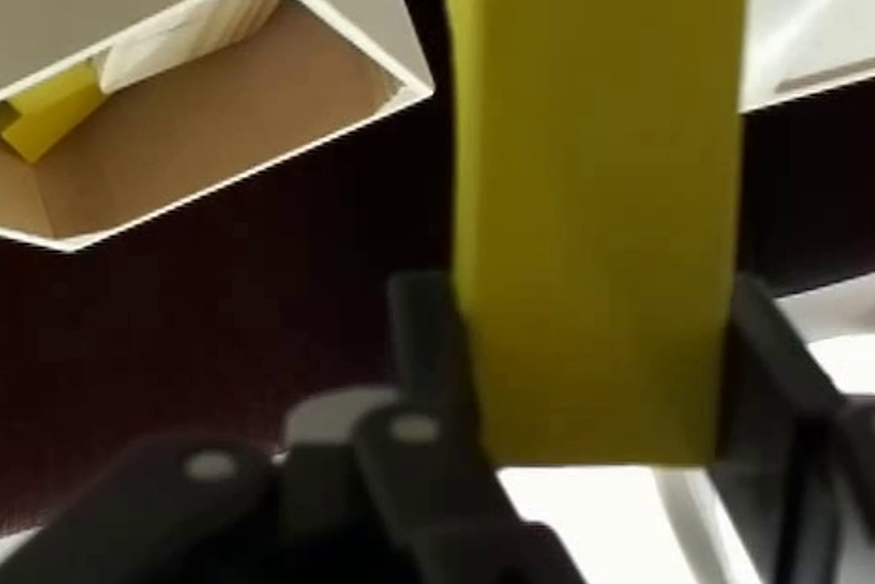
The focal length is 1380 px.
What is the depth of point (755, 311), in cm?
15.3
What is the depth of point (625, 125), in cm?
14.4
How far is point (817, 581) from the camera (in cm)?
13.1
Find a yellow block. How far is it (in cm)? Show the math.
Location: (597, 17)
Edges: (456, 198), (736, 198)
Span in the image = 736 − 456 = 280 px
True span ≈ 2.9 cm
Depth = focal length × true span ÷ span in the image = 1380 × 2.9 ÷ 280 = 14.3 cm
